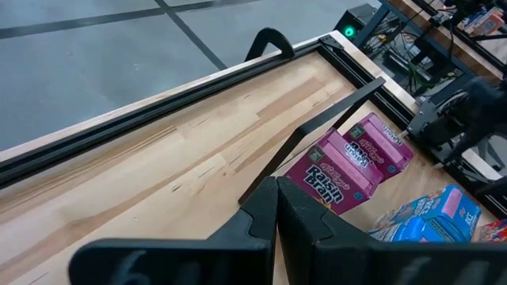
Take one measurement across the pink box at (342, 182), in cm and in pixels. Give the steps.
Physical span: about 7.4 cm
Endpoints: (308, 150), (363, 201)
Span in the image = sqrt((363 - 308)^2 + (201 - 150)^2) = 75 px
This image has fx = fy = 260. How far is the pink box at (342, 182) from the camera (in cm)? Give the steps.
Depth = focal length * physical span / span in the image = 260 * 7.4 / 75 = 25.7 cm
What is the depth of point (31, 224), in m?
0.275
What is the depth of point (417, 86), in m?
2.399
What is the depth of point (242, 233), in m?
0.060
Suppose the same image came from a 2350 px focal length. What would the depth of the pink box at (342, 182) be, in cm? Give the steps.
Depth = focal length * physical span / span in the image = 2350 * 7.4 / 75 = 231.9 cm
